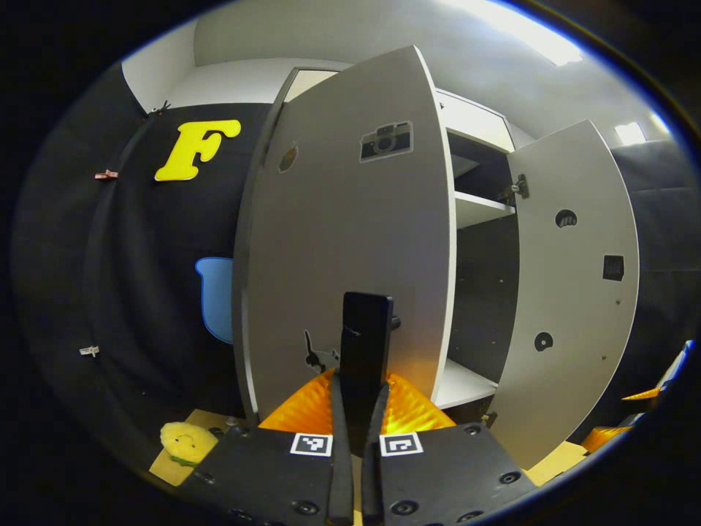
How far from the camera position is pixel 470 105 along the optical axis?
0.395 meters

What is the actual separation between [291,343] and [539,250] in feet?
1.461

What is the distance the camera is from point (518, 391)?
31.4 centimetres

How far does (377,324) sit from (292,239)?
0.150 meters

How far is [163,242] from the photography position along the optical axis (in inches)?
22.69

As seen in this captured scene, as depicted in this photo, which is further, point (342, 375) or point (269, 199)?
point (269, 199)

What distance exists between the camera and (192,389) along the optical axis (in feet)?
1.870

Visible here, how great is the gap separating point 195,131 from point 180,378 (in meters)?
1.037

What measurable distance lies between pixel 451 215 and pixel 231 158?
807mm

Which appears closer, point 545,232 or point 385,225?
point 385,225

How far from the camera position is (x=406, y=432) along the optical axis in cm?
6.4

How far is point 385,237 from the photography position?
155 mm

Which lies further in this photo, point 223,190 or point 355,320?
point 223,190

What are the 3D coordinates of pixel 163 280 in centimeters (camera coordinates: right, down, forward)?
(-60.0, 6.2, 57.3)

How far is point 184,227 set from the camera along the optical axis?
60.3 cm

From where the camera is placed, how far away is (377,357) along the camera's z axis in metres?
0.107

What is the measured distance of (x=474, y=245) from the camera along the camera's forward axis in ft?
1.833

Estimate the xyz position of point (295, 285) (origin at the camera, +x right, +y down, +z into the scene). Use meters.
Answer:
(-0.053, 0.024, 0.218)

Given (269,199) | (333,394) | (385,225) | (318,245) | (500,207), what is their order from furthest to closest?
1. (500,207)
2. (269,199)
3. (318,245)
4. (385,225)
5. (333,394)

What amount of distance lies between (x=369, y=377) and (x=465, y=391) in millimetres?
469

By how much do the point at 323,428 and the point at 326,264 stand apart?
0.140m

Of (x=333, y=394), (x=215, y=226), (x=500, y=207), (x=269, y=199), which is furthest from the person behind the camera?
(x=215, y=226)

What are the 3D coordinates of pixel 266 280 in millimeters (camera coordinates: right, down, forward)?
(-95, 22, 254)
